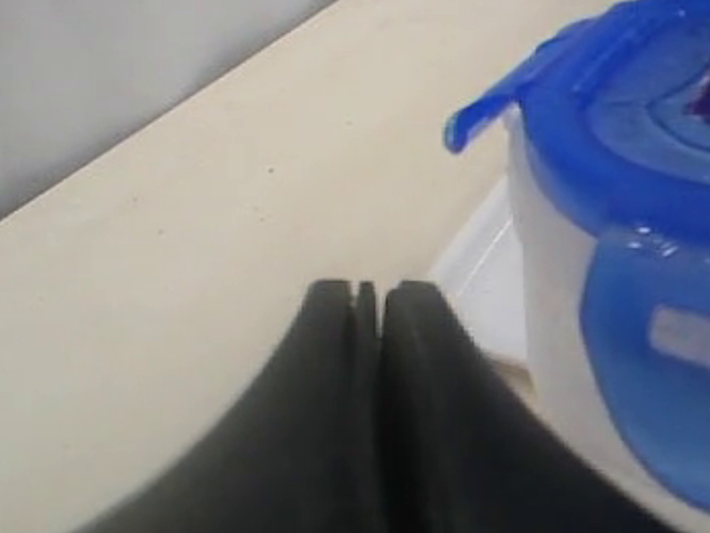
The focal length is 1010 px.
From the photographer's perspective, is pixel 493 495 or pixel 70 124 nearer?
pixel 493 495

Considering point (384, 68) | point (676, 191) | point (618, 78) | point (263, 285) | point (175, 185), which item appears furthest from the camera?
point (384, 68)

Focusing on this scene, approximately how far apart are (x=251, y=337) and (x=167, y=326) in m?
0.036

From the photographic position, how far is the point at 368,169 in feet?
1.556

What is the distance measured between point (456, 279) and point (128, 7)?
24.1 centimetres

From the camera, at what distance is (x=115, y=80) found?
0.519 metres

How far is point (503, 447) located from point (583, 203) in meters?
0.045

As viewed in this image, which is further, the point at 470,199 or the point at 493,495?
the point at 470,199

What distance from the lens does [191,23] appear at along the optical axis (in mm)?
553

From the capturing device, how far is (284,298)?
401 mm

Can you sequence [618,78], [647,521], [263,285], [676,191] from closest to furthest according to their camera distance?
[647,521], [676,191], [618,78], [263,285]

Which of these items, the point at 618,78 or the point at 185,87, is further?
the point at 185,87

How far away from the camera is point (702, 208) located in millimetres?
109

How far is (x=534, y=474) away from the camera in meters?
0.078

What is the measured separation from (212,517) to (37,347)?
1.129 ft

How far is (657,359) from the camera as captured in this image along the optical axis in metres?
0.111

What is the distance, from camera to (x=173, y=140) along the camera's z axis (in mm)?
521

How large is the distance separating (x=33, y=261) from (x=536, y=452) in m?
0.394

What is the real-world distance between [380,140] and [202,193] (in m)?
0.091

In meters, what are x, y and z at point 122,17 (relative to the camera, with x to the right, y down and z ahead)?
(-0.120, -0.127, 0.511)

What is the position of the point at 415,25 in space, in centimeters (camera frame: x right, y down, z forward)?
(3.7, -14.8, 60.7)

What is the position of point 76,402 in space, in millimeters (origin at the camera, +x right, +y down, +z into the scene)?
(-97, 47, 369)

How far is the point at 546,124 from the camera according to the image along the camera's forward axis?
0.423ft
